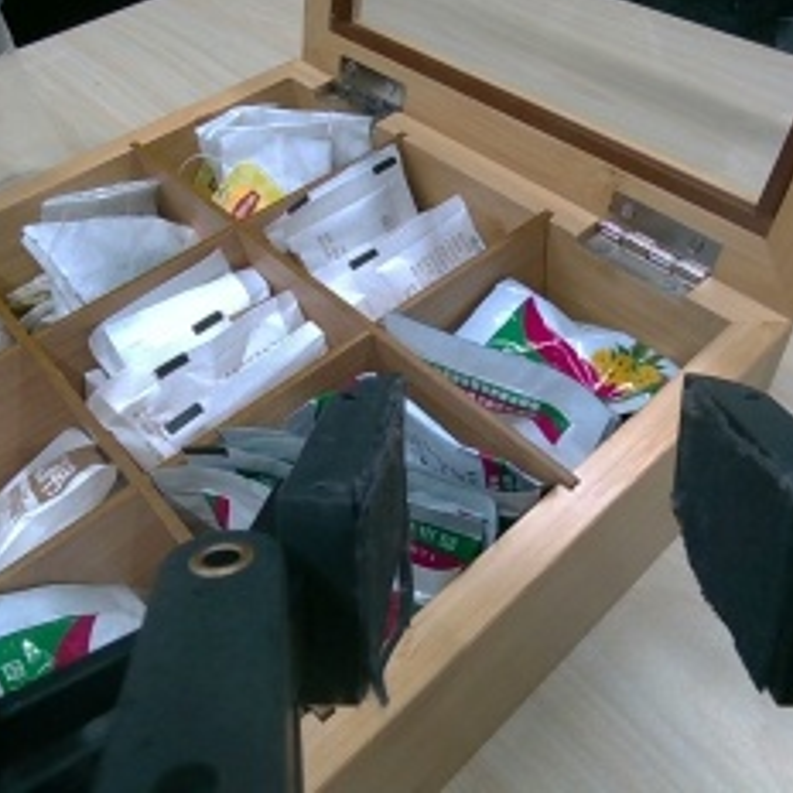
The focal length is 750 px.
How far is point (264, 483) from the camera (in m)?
0.17
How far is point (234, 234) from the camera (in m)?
0.23
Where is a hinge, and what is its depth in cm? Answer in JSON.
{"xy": [640, 237], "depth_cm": 22.3}
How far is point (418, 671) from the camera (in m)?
0.14
